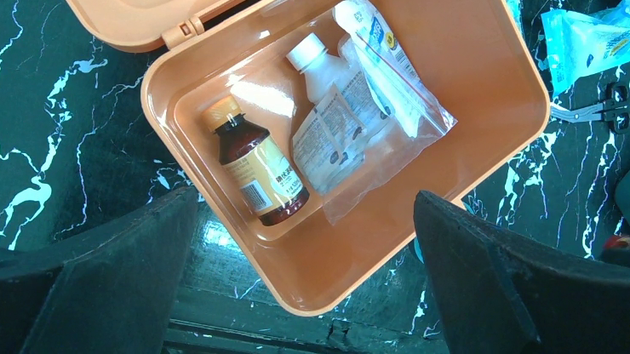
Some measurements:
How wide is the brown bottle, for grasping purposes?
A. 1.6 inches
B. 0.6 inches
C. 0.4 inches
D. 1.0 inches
A. 1.6 inches
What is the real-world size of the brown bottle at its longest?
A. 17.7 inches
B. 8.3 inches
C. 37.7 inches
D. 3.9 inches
D. 3.9 inches
